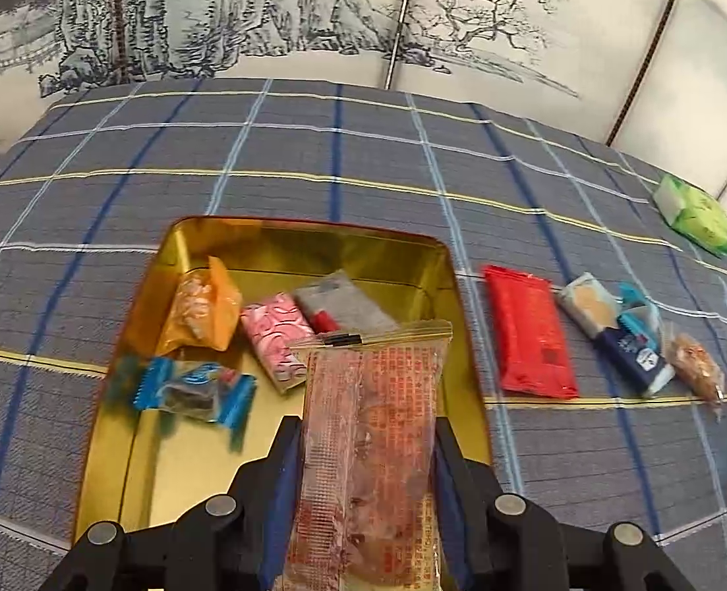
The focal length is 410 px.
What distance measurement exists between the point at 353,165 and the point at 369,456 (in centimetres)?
34.3

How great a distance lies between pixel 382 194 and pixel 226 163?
157mm

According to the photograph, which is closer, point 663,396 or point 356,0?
point 663,396

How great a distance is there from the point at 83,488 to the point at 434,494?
0.141 m

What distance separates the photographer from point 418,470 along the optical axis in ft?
0.331

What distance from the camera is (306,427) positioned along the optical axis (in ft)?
0.360

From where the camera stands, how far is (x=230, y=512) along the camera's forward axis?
70 mm

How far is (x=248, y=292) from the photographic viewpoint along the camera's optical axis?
10.51 inches

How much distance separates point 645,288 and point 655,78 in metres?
0.617

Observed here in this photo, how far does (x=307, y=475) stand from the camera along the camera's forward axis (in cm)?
10.3

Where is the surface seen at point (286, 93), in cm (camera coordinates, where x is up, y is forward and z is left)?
(28.2, 51.0, 10.7)

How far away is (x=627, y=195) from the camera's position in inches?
19.79

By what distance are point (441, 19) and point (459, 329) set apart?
631mm

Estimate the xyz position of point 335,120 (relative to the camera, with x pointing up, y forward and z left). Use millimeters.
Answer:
(214, 464, 34)

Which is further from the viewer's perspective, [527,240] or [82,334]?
[527,240]

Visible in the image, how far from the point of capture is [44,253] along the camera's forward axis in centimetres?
26.4

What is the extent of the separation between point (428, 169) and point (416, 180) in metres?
0.033

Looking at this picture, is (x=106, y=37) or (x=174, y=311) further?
(x=106, y=37)

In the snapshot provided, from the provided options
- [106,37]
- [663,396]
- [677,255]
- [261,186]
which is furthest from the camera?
[106,37]

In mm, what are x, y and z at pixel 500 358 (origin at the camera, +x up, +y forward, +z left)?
(-42, 264, -94)

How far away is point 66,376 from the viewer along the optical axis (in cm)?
20.3

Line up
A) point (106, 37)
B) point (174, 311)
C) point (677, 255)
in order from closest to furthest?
1. point (174, 311)
2. point (677, 255)
3. point (106, 37)

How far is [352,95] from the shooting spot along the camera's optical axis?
1.750 ft
